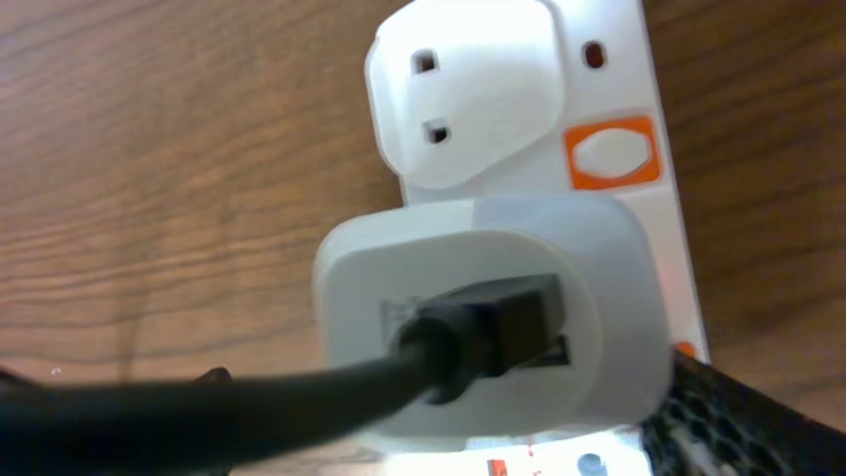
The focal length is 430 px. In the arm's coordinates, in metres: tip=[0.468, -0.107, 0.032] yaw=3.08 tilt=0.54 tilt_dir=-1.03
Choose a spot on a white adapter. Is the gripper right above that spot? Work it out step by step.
White adapter: at (401, 255)
Going straight down, the gripper lands at: (418, 393)
Gap right in the picture ≈ 0.001 m
Gap up in the picture ≈ 0.031 m
Picture right, in the arm's axes = (cos(yaw), sin(yaw)) = (cos(3.08), sin(3.08)) = (-0.998, 0.062)
Picture up, in the arm's axes = (-sin(yaw), cos(yaw)) = (-0.062, -0.998)
Move = gap right × picture right + gap up × picture up = 0.001 × (-0.998, 0.062) + 0.031 × (-0.062, -0.998) = (-0.003, -0.031) m
Target = tip + move = (0.468, -0.107) + (-0.003, -0.031) = (0.465, -0.138) m
Distance to move = √((-0.003)² + (-0.031)²) = 0.031 m
Lined up (within 0.02 m)? 0.031 ≥ 0.02, so no
